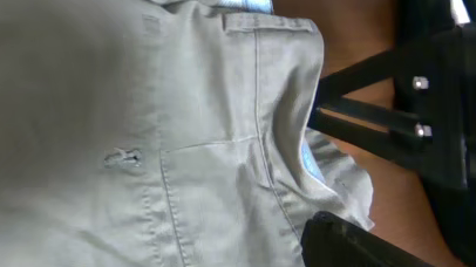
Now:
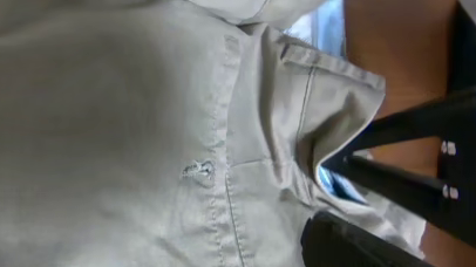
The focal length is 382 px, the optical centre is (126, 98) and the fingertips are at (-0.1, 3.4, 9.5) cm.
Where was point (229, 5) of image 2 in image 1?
out of view
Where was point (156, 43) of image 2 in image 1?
[69, 28]
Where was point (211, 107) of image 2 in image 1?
[135, 91]
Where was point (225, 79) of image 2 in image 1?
[148, 61]
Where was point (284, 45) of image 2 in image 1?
[220, 16]
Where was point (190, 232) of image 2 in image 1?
[119, 222]
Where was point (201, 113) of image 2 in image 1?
[123, 98]
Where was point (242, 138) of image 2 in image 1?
[181, 122]
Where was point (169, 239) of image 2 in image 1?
[93, 231]
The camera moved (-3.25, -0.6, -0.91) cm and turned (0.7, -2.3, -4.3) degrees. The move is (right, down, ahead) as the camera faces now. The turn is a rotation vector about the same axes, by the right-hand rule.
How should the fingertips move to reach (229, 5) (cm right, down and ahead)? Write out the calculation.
Match in image 1: out of view, so can't triangulate
Depth ≈ 25.0 cm
Right of the camera = (x - centre x) · depth / focal length = (229 - 126) · 25.0 / 382 = 6.7 cm
Down from the camera = (y - centre y) · depth / focal length = (5 - 98) · 25.0 / 382 = -6.1 cm
Offset = (right, down, depth) - fingertips = (6.7, -6.1, 25.0) - (-0.1, 3.4, 9.5) = (6.8, -9.5, 15.5) cm
Between the fingers? no
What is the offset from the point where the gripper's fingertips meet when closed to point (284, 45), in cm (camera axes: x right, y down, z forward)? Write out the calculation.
Match in image 1: (220, 16)
Lens distortion: small
Without the rotation = (220, 16) rotated by (-0.7, 2.3, 4.3) degrees = (242, 28)
Parallax in x = 242 - 284 = -42 px
Pixels from centre = 242 - 126 = 116 px
Depth = (focal length · move right - pixels from centre · move ahead) / parallax = (382 · (-3.25) - 116 · (-0.91)) / (-42) = (-1241.5 - (-105.56)) / (-42) = -1135.94 / (-42) = 27.0 cm
Right of the camera = (x - centre x) · depth / focal length = (284 - 126) · 27.0 / 382 = 11.2 cm
Down from the camera = (y - centre y) · depth / focal length = (45 - 98) · 27.0 / 382 = -3.7 cm
Offset = (right, down, depth) - fingertips = (11.2, -3.7, 27.0) - (-0.1, 3.4, 9.5) = (11.3, -7.1, 17.5) cm
Between the fingers? no
